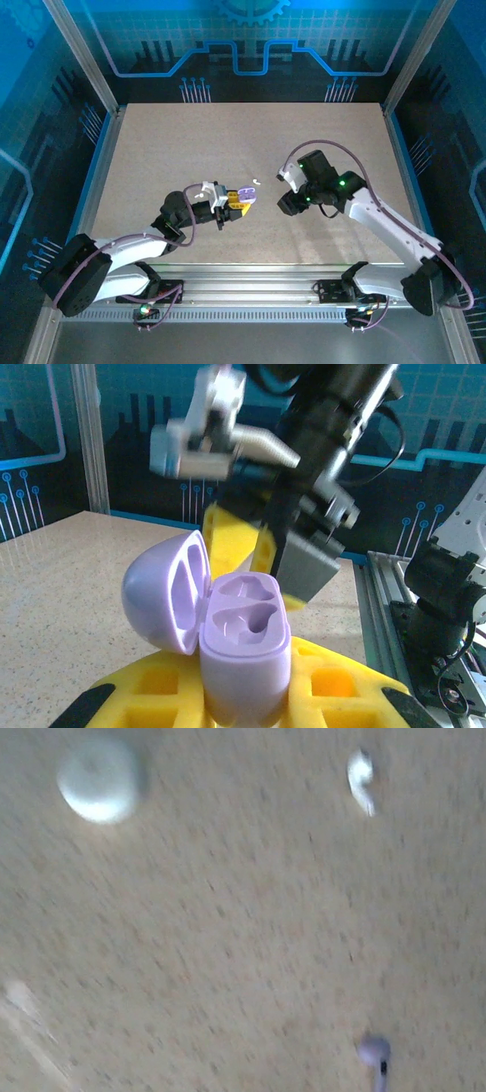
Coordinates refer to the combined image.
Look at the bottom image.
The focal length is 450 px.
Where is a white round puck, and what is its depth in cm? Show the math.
Location: (99, 777)
Edges: (99, 735), (99, 822)
Apparent size = 822 − 735 = 87 px
Real size ≈ 5.0 cm
Distance from the camera = focal length × real size / apparent size = 450 × 5.0 / 87 = 25.9 cm
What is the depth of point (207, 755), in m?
0.269
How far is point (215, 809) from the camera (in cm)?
26.5
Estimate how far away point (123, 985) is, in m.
0.258
